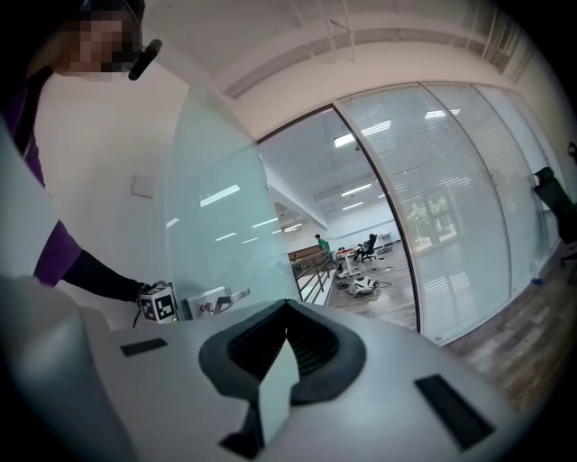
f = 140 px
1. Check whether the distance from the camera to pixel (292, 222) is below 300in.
yes
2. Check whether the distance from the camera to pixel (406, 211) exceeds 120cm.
no
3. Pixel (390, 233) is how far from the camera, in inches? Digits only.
135
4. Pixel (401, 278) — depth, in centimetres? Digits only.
218
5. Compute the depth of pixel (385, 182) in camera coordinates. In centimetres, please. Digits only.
81
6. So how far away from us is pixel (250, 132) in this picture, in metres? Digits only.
1.23
